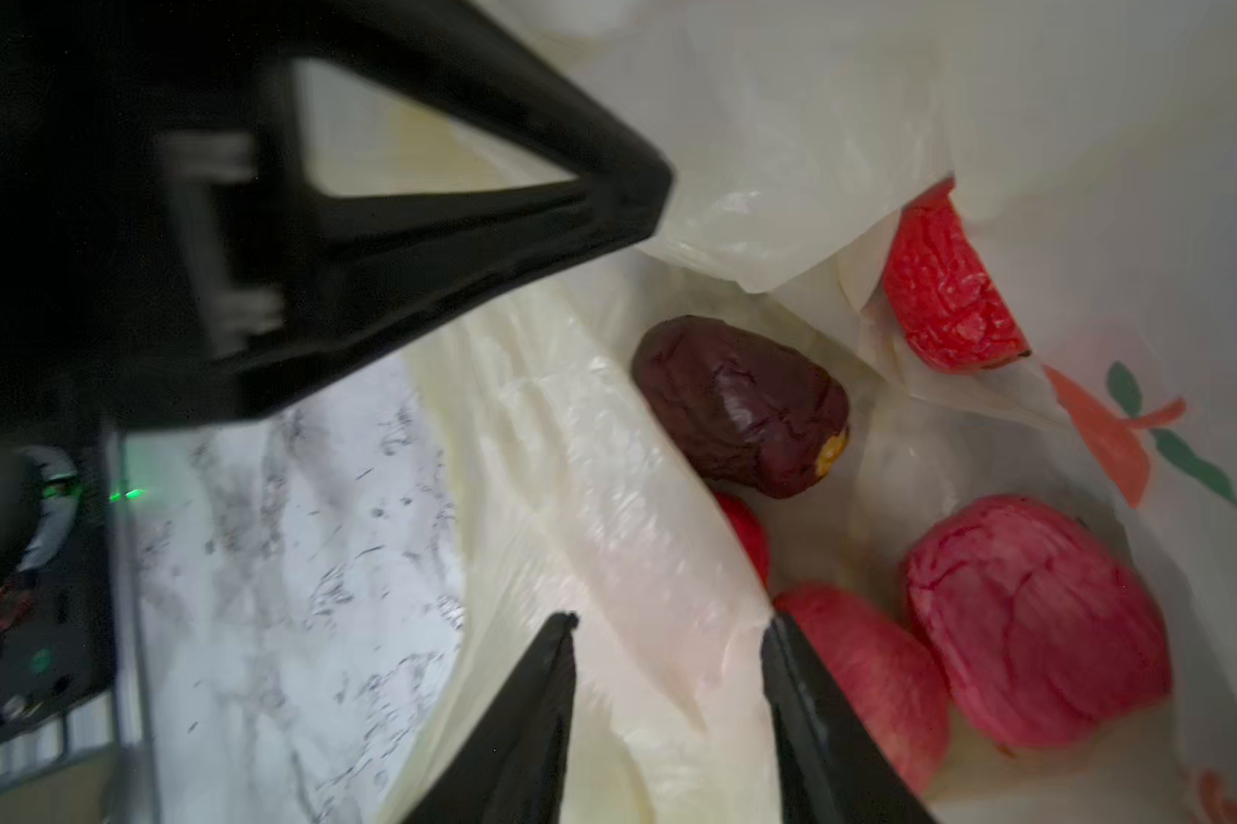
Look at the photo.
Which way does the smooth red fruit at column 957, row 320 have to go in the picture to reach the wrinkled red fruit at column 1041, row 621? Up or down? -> down
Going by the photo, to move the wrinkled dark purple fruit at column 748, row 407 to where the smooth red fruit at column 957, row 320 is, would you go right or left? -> right
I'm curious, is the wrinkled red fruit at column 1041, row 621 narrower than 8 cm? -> yes
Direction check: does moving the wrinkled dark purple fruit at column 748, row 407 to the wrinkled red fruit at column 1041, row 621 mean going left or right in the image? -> right
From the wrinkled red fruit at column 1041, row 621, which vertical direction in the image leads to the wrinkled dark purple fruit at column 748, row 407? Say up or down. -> up
